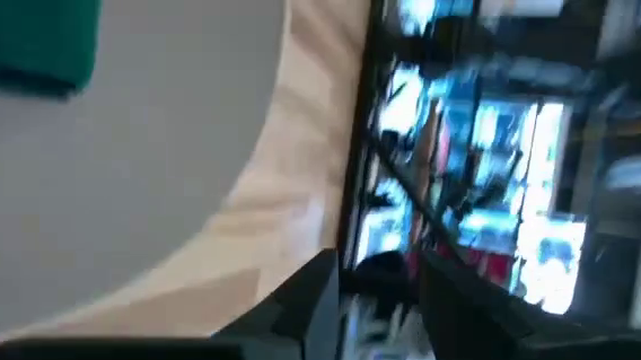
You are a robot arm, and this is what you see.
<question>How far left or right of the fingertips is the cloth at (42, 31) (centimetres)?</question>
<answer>12.1 cm left.</answer>
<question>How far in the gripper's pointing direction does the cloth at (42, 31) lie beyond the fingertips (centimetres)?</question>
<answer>4.6 cm.</answer>
